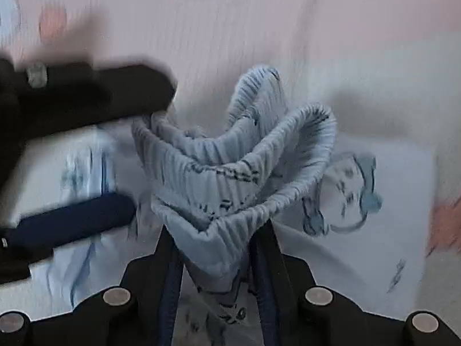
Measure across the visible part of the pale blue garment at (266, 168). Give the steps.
Physical span ≈ 6.7 cm
Opposite edges: (158, 217), (335, 138)
Apparent span = sqrt((335 - 158)^2 + (217 - 138)^2) = 194 px
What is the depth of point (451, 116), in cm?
17.7
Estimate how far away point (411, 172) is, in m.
0.170
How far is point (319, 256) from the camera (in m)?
0.150
